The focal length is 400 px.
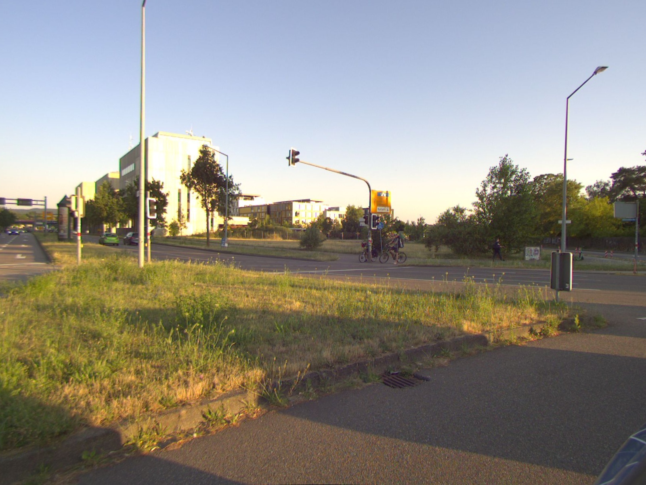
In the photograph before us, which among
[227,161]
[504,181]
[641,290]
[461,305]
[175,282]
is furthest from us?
[227,161]

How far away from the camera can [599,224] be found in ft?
219

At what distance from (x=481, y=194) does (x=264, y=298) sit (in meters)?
27.8

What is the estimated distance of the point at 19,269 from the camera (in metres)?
16.5

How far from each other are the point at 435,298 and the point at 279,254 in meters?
24.0

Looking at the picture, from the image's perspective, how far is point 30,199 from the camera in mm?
72166

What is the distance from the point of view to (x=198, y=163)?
41315 millimetres

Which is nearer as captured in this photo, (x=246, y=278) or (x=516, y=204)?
(x=246, y=278)

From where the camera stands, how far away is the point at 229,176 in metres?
46.6

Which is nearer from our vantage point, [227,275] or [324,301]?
[324,301]

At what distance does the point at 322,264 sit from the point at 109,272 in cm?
1317

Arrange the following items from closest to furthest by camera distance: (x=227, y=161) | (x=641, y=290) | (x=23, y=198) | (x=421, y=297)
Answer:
(x=421, y=297) < (x=641, y=290) < (x=227, y=161) < (x=23, y=198)

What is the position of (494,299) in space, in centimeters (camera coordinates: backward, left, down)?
(-821, -350, 111)

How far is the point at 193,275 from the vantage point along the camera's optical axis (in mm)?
11305

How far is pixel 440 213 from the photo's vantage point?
31809 mm

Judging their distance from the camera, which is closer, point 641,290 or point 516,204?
point 641,290

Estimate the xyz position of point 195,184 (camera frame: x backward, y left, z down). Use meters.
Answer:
(-43.20, 13.83, -6.08)

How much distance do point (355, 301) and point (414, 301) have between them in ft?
3.67

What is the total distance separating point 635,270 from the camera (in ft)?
66.0

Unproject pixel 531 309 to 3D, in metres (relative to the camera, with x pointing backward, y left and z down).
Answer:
(-7.24, -3.74, 1.16)

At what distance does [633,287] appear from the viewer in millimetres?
13135

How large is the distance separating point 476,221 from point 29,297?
29069 millimetres

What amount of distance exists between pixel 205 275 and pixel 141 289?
2.82 m
